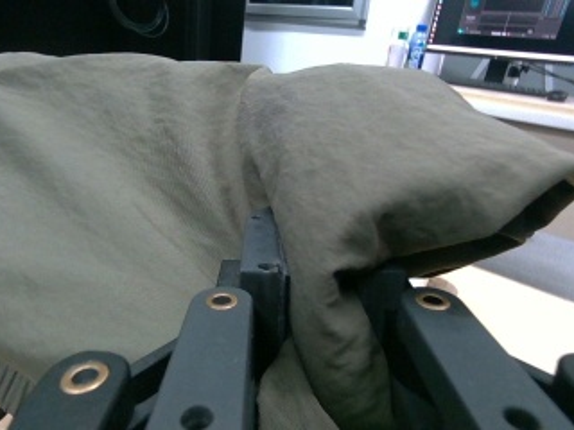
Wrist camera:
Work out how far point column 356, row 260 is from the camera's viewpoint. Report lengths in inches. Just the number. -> 3.0
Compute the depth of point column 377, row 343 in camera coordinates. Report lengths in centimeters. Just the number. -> 7.8
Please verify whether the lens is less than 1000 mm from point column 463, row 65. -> no
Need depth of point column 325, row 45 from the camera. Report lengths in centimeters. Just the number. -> 183.3
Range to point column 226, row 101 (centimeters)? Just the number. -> 15.3
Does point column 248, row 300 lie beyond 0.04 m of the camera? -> yes
